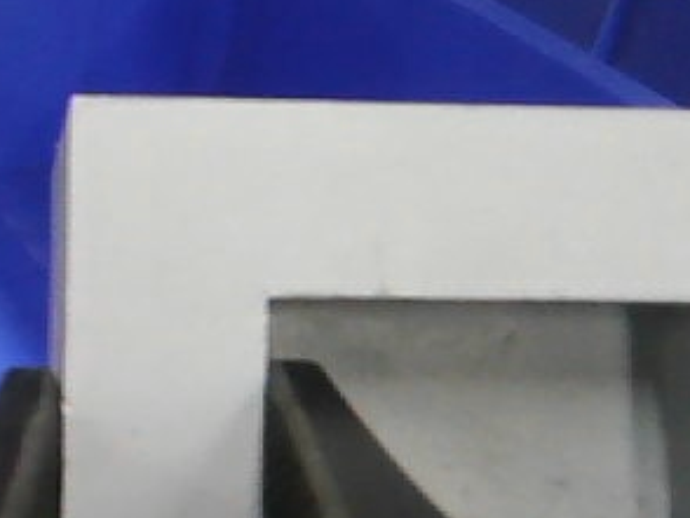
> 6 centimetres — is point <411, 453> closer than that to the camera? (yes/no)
no
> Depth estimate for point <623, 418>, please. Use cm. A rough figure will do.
about 14 centimetres
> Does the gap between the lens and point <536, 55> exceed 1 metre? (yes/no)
no
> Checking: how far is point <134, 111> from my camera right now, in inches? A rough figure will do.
about 4 inches
